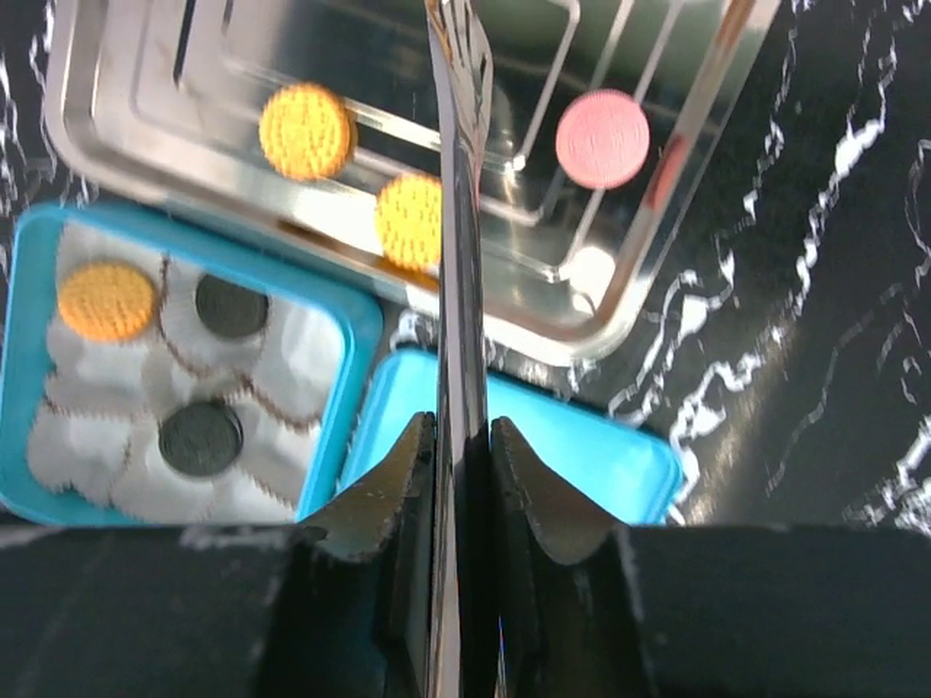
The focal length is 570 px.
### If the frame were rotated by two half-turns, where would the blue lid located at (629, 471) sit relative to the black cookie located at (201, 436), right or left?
right

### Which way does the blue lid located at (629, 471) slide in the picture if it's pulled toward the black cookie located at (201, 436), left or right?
left

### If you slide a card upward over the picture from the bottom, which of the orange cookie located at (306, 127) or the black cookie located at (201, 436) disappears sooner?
the black cookie

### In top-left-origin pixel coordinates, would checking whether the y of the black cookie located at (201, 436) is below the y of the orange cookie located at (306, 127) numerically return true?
no

